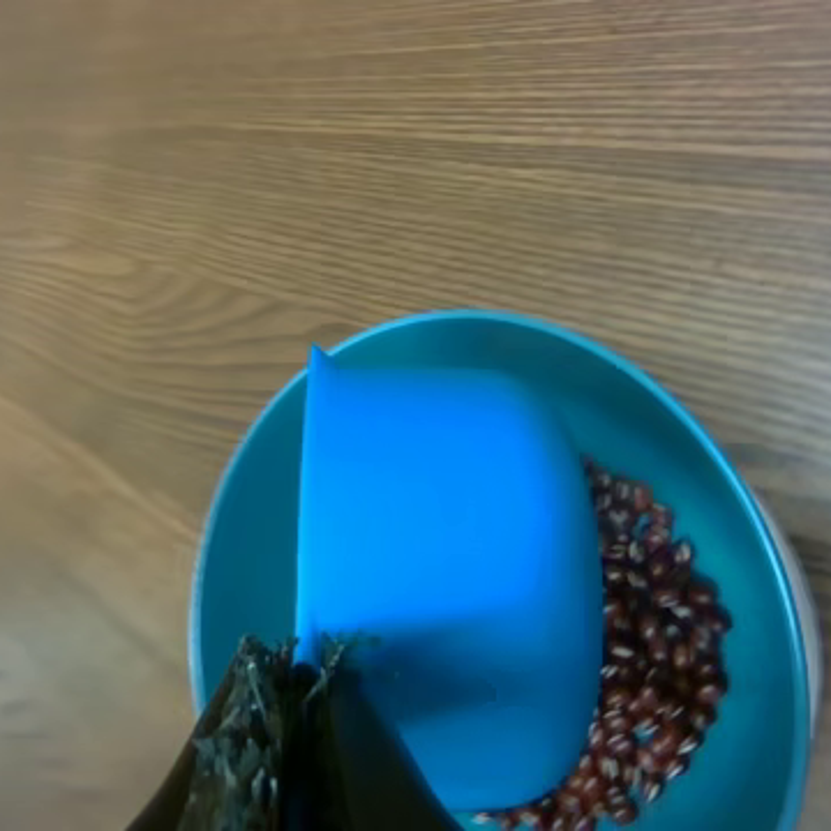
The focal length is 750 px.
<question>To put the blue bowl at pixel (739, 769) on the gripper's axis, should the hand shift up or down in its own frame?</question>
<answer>down</answer>
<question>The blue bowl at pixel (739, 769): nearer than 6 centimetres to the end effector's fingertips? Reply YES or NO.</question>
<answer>NO</answer>
